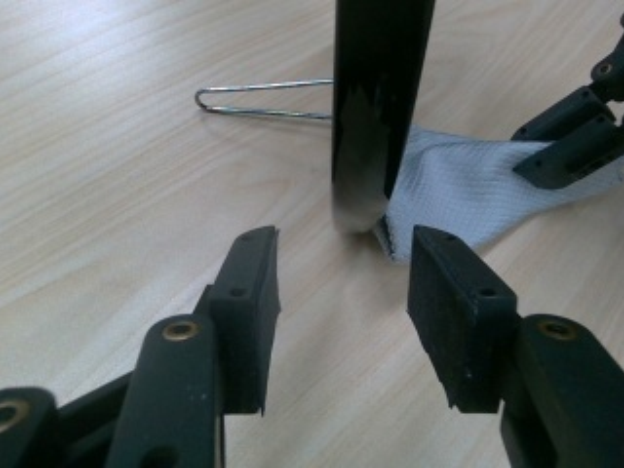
In terms of distance to the camera, which is greater: the point at <96, 205> or the point at <451, 283>?
A) the point at <96, 205>
B) the point at <451, 283>
A)
Estimate the distance between the camera and the point at <194, 336>.
A) 14 centimeters
B) 10 centimeters
C) 20 centimeters
D) 7 centimeters
D)
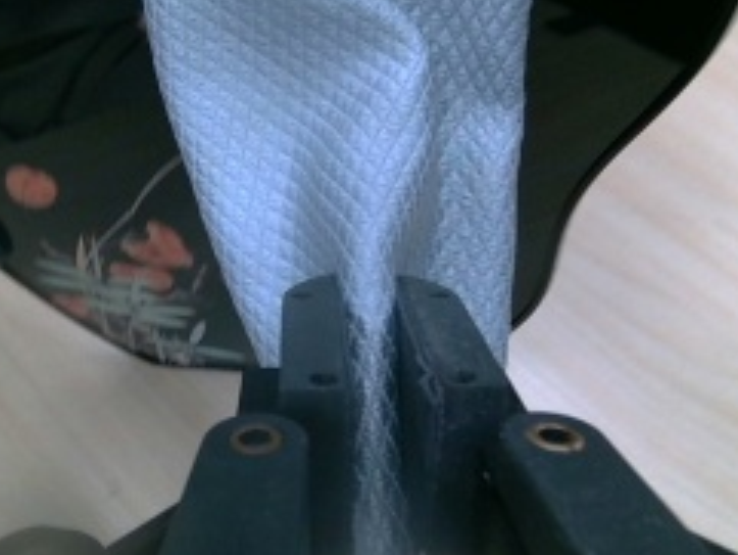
In terms of distance to the camera, which is greater: the point at <320, 538> or the cloth at <347, 124>?
A) the point at <320, 538>
B) the cloth at <347, 124>
B)
Estimate the distance between the camera and the point at <369, 449>.
A) 71 centimeters
B) 9 centimeters
C) 36 centimeters
D) 18 centimeters
B)
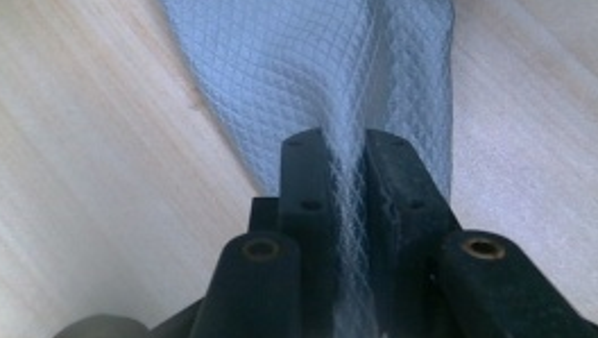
In terms of distance to the camera, which is greater: the point at <304, 39> or the point at <483, 139>?
A) the point at <304, 39>
B) the point at <483, 139>
B)
Estimate the distance between the camera and the point at <148, 57>.
A) 9 centimeters
B) 21 centimeters
C) 32 centimeters
D) 14 centimeters
D)
